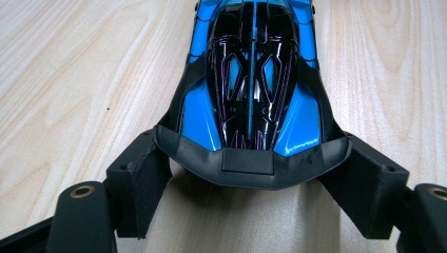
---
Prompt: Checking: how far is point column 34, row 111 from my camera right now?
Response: 131 mm

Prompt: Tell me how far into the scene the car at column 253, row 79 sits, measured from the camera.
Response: 83 mm

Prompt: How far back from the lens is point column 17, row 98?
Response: 136 mm

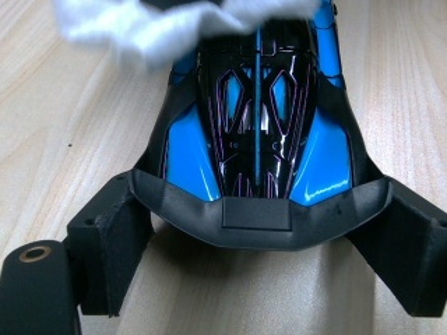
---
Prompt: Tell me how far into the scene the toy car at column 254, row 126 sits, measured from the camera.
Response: 81 mm

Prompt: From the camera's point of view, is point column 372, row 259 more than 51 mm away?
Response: yes

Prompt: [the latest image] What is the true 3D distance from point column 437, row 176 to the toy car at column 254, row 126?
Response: 80 mm

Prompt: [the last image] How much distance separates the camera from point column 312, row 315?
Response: 93 mm

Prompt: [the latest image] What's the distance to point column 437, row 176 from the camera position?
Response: 113 mm

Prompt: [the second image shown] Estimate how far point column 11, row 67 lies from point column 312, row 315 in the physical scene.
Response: 173 mm

